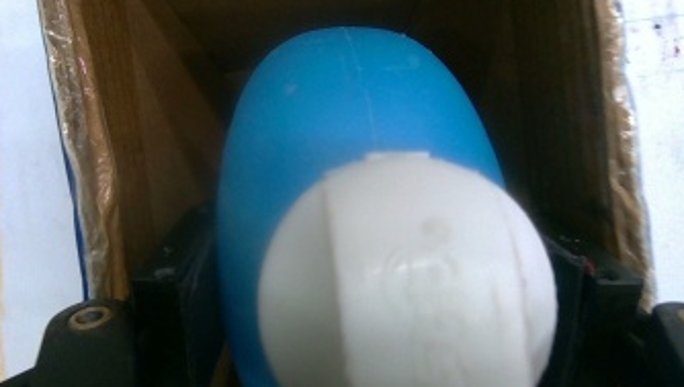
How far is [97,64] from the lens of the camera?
8.1cm

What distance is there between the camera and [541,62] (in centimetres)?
10.1

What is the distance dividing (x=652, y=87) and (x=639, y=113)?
0.016m

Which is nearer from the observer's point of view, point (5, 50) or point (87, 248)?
point (87, 248)

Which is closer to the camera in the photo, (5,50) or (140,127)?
(140,127)

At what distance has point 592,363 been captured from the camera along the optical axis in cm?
7.4

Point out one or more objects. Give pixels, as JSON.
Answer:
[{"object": "blue bottle", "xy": [351, 146]}, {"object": "white cap", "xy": [408, 291]}]

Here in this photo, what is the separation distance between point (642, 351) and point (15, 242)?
28.7 cm

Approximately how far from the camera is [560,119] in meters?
0.097

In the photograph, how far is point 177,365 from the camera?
2.77 inches

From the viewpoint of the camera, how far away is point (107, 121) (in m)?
0.083

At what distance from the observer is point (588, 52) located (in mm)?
84

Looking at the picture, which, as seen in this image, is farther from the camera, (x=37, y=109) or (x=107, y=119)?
(x=37, y=109)

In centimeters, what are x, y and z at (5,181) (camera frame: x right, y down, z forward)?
(-19.0, -0.7, 24.0)

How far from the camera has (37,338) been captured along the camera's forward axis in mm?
242

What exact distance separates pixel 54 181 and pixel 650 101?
334 mm

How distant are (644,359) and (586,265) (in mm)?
15

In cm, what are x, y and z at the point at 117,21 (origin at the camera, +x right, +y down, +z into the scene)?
(-4.9, -3.8, 9.5)
